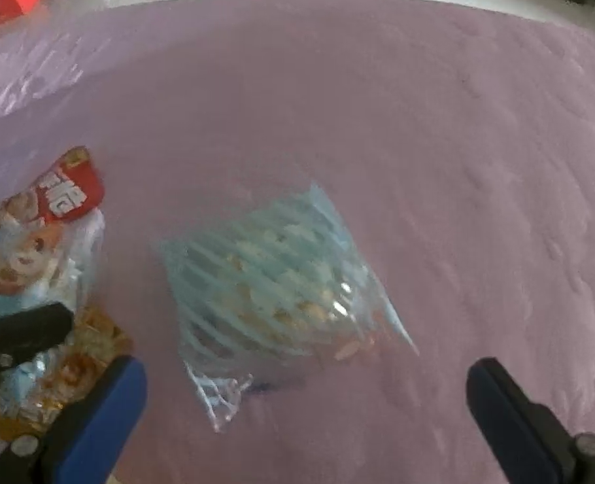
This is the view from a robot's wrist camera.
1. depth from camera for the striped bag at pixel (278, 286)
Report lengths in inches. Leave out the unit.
5.6
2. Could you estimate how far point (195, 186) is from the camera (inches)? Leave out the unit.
8.1
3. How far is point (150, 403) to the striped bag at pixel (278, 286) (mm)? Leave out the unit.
82
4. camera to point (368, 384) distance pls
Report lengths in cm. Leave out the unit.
15.4
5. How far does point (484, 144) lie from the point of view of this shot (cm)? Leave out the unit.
20.1
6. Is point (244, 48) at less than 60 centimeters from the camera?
yes
